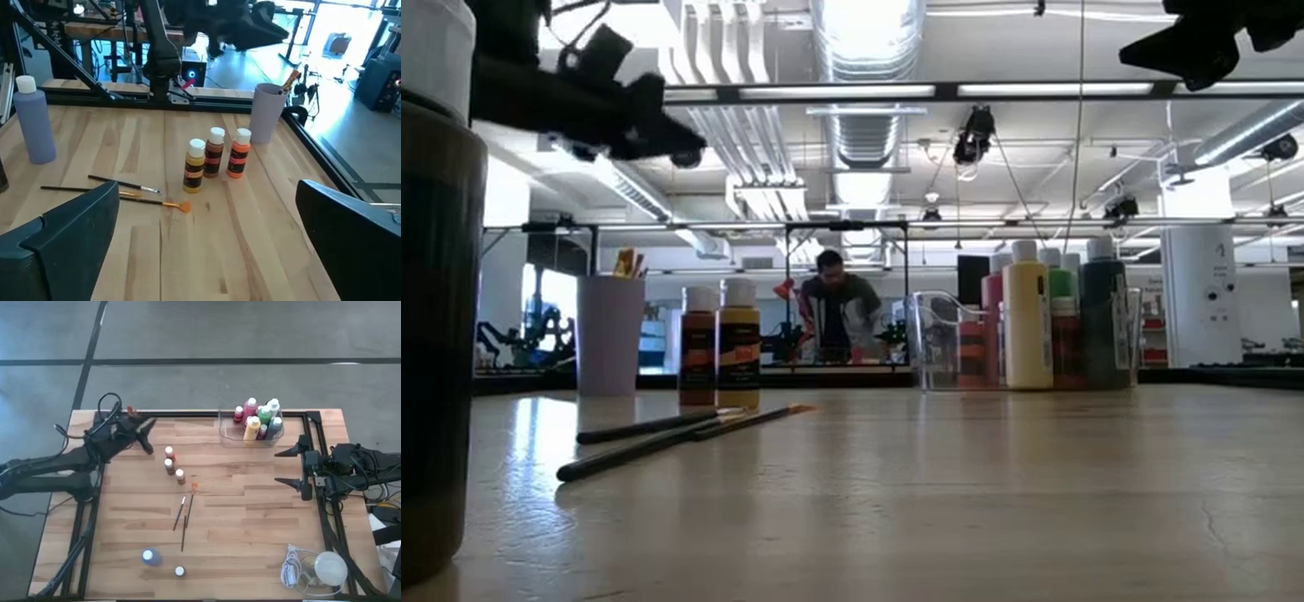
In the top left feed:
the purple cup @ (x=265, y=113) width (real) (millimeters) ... 65
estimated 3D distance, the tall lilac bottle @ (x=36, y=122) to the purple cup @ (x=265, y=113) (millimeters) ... 471
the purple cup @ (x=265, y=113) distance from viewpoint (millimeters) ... 622
